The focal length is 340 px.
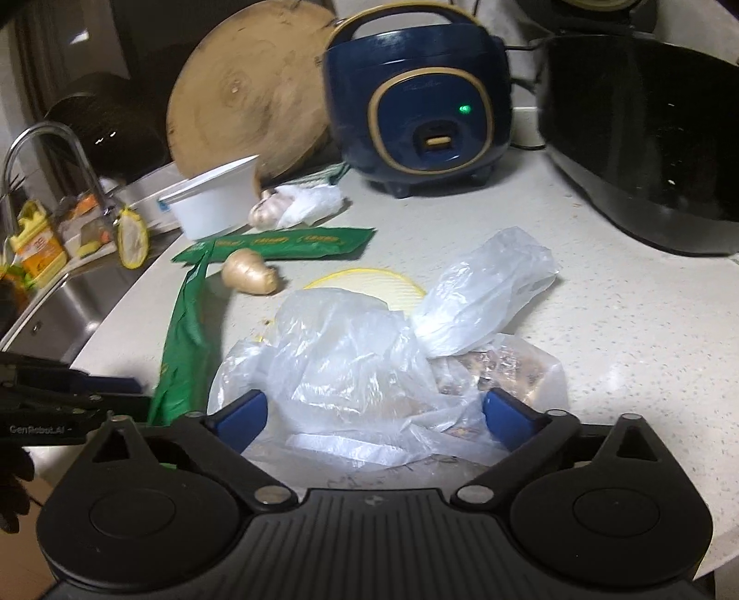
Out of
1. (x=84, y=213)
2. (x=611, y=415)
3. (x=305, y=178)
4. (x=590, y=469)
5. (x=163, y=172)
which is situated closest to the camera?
(x=590, y=469)

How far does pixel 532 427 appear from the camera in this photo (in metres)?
0.090

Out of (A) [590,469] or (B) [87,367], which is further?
(B) [87,367]

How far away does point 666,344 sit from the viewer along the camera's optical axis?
14.5 centimetres

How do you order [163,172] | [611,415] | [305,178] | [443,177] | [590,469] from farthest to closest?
[163,172] → [305,178] → [443,177] → [611,415] → [590,469]

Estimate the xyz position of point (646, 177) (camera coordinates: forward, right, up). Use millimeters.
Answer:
(179, 197, 98)

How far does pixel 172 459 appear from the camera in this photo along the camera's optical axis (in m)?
0.072

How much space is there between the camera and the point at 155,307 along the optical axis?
318mm

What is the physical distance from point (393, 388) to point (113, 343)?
0.320m

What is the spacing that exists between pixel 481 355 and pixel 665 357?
0.115 meters

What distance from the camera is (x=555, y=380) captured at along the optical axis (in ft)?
0.454

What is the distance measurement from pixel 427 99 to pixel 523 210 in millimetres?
135

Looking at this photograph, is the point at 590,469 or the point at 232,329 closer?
the point at 590,469

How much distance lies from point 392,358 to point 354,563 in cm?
9.5

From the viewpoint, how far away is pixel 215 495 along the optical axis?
5.2 cm

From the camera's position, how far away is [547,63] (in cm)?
27.1

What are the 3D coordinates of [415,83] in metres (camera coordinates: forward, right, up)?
(0.257, 0.036, 0.202)

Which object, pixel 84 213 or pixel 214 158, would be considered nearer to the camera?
pixel 214 158

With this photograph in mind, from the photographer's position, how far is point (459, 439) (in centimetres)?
12.0

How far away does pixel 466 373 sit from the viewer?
0.448ft

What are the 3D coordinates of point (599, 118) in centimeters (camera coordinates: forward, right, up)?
(20.3, 18.2, 15.6)

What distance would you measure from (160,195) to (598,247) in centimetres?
79.8

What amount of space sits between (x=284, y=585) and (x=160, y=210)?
81.8cm
